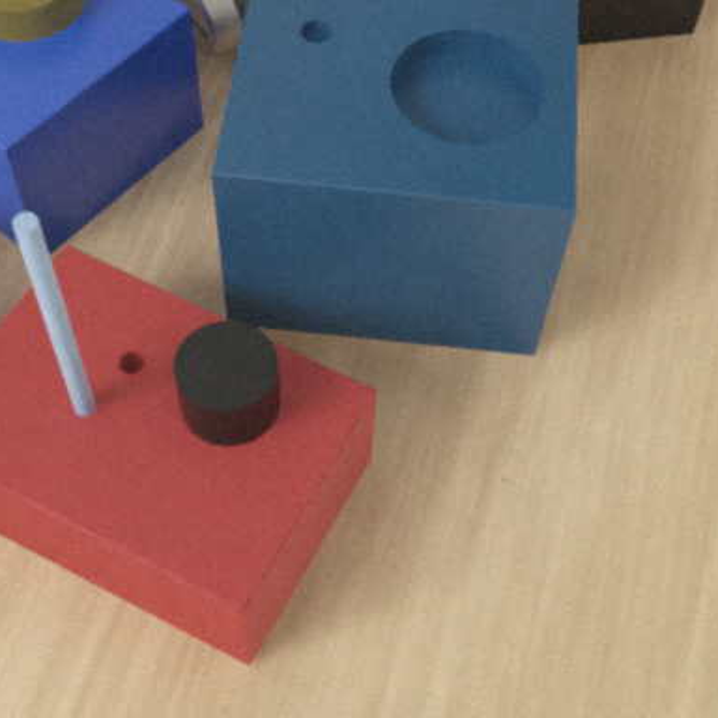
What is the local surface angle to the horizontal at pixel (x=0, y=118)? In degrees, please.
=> 0
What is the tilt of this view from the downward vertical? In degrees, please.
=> 32
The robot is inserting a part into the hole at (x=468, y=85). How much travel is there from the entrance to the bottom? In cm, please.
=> 0.8
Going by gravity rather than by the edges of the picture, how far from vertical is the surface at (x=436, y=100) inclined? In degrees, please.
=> 90
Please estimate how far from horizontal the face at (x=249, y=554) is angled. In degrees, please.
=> 0
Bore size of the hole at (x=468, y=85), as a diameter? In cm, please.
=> 3.8
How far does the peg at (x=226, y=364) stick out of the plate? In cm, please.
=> 1.6
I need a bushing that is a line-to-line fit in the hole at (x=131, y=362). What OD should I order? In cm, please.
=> 0.6
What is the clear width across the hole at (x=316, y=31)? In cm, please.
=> 0.8
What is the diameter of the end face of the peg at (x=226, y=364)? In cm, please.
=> 2.3
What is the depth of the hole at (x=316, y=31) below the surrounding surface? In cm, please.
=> 0.3
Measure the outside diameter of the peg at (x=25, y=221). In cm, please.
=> 0.4
